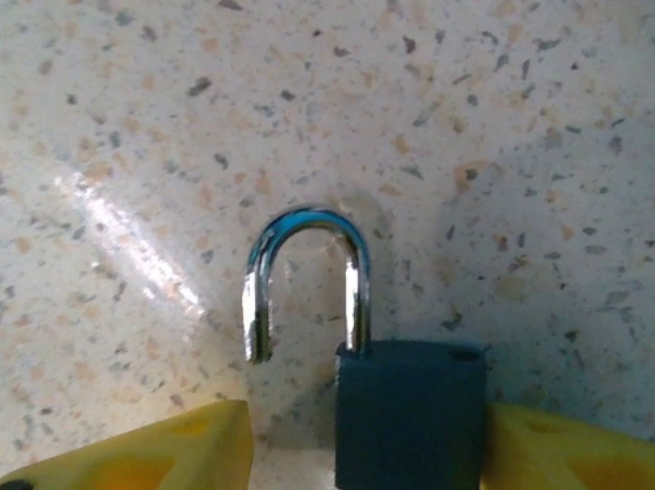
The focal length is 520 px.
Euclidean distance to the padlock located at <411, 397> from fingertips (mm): 16
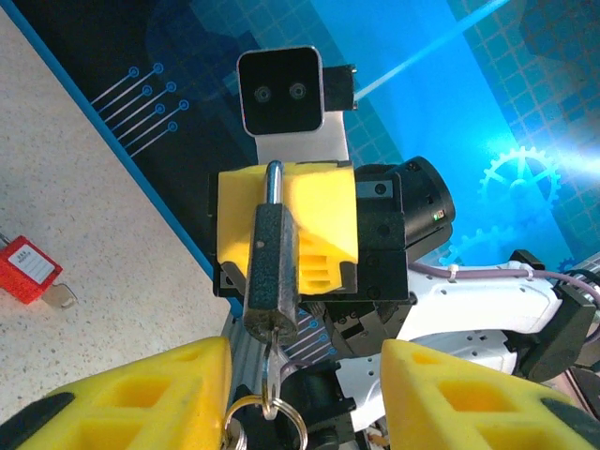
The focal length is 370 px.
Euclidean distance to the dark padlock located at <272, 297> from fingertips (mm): 23
